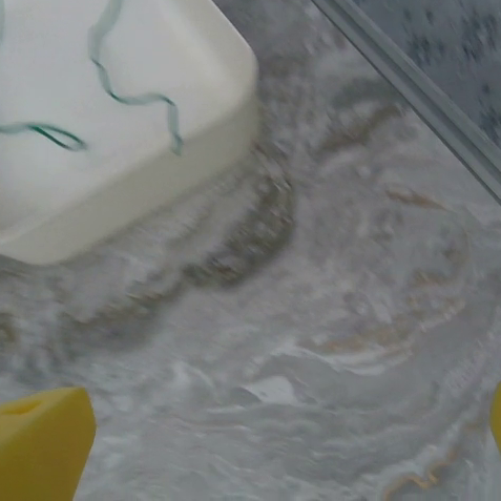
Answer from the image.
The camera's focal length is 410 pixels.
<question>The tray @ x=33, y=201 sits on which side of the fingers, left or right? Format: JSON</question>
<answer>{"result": "left"}</answer>
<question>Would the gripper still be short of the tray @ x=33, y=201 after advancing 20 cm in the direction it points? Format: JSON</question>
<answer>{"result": true}</answer>
